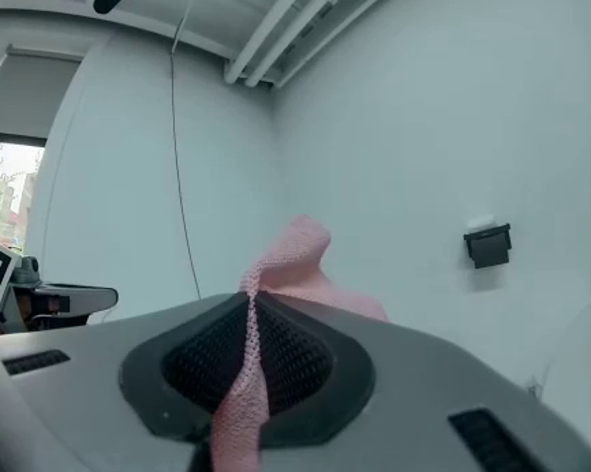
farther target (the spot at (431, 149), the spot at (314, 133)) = the spot at (314, 133)
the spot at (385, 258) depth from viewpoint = 105.6 cm
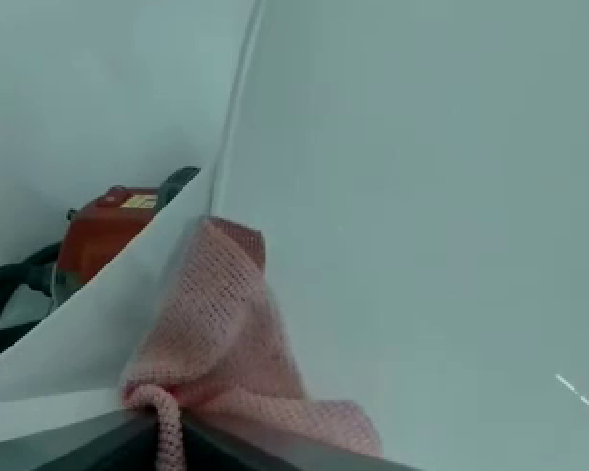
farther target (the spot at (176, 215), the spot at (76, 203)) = the spot at (76, 203)
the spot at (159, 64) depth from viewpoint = 52.7 cm
